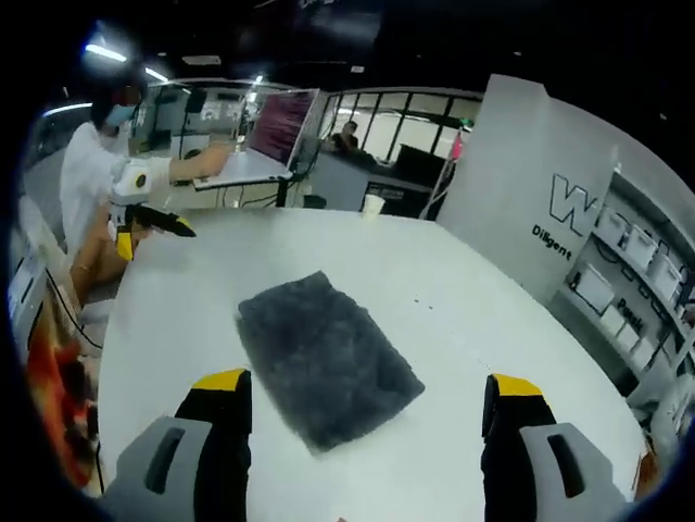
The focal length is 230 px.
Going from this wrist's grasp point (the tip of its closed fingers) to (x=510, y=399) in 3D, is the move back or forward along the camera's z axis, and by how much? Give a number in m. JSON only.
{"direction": "back", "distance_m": 0.059}

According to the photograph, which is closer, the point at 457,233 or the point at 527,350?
the point at 527,350

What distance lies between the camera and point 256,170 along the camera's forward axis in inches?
20.60

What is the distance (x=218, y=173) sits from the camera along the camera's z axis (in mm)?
449

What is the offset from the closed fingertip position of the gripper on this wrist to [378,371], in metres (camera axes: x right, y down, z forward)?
(0.009, 0.051, 0.096)

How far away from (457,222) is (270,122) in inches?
96.40

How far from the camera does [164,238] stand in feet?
1.250

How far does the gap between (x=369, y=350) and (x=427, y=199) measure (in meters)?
2.763

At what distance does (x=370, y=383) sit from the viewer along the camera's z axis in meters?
0.220

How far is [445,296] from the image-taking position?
21.18 inches

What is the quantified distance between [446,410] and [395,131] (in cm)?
448.0

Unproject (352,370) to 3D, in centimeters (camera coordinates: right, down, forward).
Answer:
(-0.7, 10.3, 22.0)

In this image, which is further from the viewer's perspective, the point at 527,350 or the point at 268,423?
the point at 527,350

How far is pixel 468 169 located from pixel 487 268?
2.055 meters

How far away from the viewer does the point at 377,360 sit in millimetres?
225

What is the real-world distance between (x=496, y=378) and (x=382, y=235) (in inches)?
26.67

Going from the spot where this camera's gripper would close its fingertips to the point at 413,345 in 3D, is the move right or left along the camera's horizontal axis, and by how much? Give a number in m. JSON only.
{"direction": "right", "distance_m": 0.081}

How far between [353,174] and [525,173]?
190.1 centimetres

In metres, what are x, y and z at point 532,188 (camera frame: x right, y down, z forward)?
(1.868, -0.872, 1.838)

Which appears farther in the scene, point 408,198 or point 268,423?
point 408,198

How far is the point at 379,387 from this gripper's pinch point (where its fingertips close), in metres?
0.116

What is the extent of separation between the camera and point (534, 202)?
1.852 metres

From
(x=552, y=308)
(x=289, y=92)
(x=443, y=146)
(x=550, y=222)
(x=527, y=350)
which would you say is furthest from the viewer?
(x=443, y=146)

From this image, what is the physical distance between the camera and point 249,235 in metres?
0.503

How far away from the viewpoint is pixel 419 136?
335.7cm

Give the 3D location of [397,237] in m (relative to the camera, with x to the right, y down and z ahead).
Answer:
(0.132, -0.109, 0.769)

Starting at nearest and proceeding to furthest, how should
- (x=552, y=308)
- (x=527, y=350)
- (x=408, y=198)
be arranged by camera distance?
1. (x=527, y=350)
2. (x=552, y=308)
3. (x=408, y=198)
